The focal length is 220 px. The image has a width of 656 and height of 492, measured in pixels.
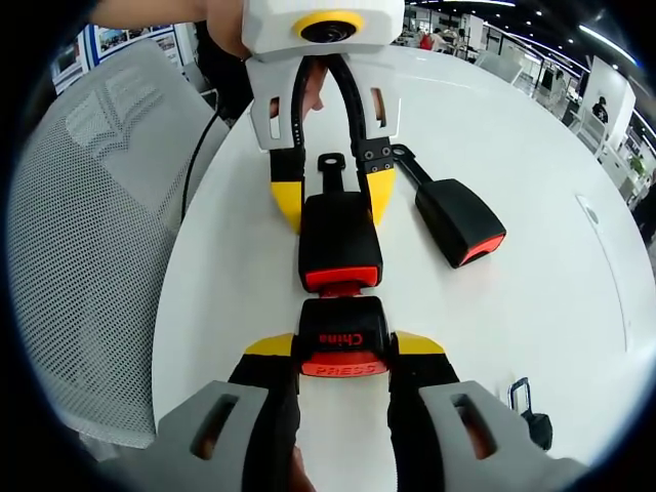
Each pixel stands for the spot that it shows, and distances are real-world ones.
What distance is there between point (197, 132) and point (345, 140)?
0.723 feet

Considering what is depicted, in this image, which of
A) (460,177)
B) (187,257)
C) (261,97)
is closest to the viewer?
(261,97)

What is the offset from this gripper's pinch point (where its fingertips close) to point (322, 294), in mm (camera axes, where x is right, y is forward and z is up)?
(-12, 8, 31)

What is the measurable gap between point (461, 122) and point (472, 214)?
0.887 feet

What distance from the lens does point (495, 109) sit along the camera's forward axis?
0.354m

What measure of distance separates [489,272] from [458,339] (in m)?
0.067

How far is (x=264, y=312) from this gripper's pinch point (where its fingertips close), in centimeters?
5.7

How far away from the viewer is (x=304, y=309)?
0.120 metres

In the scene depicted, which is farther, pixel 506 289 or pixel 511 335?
pixel 506 289

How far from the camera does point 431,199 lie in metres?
0.160

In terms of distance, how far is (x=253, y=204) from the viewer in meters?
0.197

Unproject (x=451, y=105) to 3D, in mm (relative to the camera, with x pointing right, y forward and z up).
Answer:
(240, 333, 290)

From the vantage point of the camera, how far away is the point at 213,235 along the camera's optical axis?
7.03 inches

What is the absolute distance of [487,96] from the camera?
0.409 meters

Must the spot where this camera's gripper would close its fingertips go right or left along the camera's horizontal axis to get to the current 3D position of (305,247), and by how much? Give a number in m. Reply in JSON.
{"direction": "left", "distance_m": 0.022}

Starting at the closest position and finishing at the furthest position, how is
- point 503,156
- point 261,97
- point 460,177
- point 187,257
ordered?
point 261,97
point 187,257
point 460,177
point 503,156

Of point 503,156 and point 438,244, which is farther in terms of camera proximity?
point 503,156

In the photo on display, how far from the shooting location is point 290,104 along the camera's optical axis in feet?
0.370

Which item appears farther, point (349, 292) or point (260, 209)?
point (260, 209)

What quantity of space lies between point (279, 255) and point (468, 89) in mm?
692

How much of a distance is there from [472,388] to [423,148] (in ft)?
0.872

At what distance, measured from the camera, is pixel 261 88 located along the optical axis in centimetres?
10.4

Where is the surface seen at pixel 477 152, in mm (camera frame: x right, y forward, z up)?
(204, 244, 134)

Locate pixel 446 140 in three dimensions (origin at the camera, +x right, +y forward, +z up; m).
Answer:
(0.158, 0.255, 0.148)

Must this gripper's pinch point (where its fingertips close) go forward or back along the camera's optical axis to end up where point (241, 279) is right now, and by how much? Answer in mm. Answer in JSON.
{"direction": "forward", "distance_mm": 28}

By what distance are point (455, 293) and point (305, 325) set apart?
10.9 cm

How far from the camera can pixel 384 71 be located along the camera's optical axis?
0.344 ft
